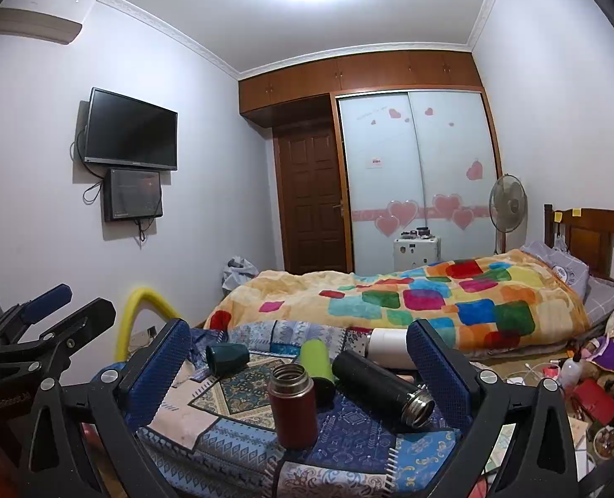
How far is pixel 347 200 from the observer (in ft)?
7.56

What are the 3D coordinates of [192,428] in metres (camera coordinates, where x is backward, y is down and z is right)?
(-0.313, 0.292, -0.182)

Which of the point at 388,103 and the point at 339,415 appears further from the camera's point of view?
the point at 388,103

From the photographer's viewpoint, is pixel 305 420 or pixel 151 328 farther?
pixel 151 328

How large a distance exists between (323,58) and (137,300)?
2643 mm

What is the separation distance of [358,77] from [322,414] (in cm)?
260.5

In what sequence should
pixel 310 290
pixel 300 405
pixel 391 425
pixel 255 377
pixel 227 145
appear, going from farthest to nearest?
pixel 227 145, pixel 310 290, pixel 255 377, pixel 391 425, pixel 300 405

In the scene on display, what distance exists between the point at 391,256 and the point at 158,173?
197.5 cm

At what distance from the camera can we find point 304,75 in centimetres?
219.4

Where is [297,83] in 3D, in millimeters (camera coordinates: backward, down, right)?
(-2229, -1682, -78)

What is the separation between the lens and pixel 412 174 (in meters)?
2.10

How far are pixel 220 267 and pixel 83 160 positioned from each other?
1434 millimetres

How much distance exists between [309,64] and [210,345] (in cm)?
268.6

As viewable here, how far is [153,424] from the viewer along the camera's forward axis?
310 millimetres

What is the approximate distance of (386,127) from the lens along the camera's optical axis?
2.11 metres

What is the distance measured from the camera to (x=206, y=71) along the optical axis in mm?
1846

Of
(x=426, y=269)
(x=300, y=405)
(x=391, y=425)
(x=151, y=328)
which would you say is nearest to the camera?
(x=300, y=405)

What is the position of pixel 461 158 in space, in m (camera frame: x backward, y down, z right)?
(-1.919, -0.811, 1.399)

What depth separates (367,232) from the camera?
2.31 meters

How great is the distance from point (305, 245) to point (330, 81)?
1.91 meters

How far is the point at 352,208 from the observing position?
91.53 inches

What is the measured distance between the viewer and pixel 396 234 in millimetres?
2221

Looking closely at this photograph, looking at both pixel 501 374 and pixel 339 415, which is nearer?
pixel 339 415
